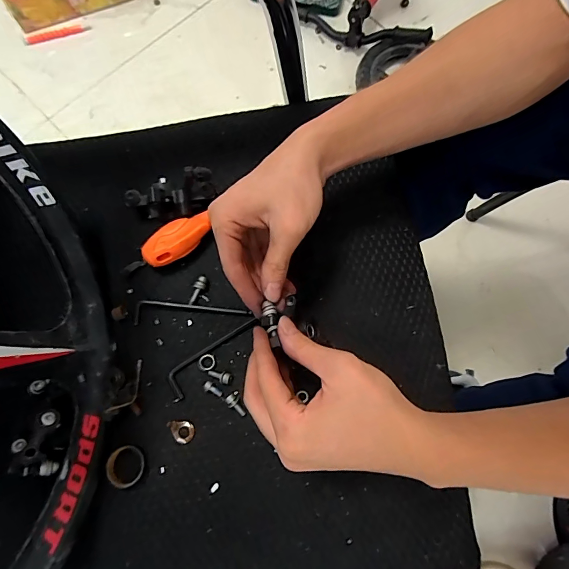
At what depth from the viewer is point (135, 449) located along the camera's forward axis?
0.327 meters

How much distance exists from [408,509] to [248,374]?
0.178 meters

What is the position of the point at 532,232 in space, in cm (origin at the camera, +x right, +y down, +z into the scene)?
(57.5, -12.0, 87.6)

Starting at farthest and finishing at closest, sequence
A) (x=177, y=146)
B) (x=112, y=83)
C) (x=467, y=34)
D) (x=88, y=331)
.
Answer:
(x=112, y=83) > (x=177, y=146) > (x=88, y=331) > (x=467, y=34)

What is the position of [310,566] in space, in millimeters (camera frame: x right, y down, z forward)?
(21, 227, 303)

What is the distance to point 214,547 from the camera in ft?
1.007

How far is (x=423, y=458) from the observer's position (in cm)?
23.0

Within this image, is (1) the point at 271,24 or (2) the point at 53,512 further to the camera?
(1) the point at 271,24

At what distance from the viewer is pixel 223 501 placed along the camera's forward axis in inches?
12.41

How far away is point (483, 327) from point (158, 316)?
701 millimetres

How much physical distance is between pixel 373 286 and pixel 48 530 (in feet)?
1.071

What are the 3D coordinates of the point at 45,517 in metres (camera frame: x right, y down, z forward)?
(-0.180, 0.175, 0.286)

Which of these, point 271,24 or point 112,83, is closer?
point 271,24

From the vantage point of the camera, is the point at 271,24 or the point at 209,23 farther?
the point at 209,23

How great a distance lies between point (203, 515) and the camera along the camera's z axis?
31.4cm

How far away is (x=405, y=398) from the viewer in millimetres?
240

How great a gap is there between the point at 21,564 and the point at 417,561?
294 mm

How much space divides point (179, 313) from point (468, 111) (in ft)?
0.987

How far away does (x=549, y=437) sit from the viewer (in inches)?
9.21

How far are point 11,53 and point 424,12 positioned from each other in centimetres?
107.3

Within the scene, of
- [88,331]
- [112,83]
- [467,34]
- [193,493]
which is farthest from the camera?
[112,83]

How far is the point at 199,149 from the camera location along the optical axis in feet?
1.326

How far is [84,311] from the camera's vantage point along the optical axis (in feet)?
1.156
